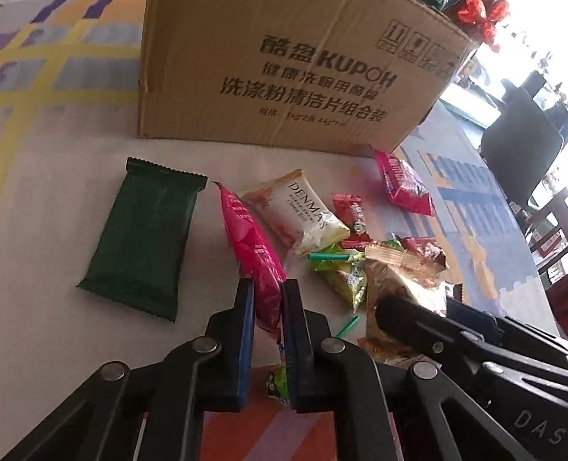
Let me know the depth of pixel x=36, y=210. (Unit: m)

Approximately 0.136 m.

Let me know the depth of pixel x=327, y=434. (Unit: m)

Approximately 0.138 m.

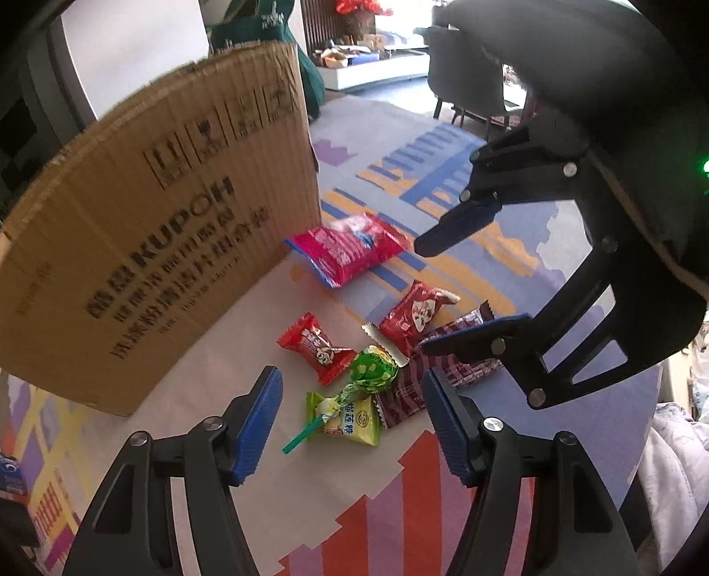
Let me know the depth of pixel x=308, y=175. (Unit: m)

Approximately 0.165 m.

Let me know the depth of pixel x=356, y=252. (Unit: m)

Approximately 0.175 m.

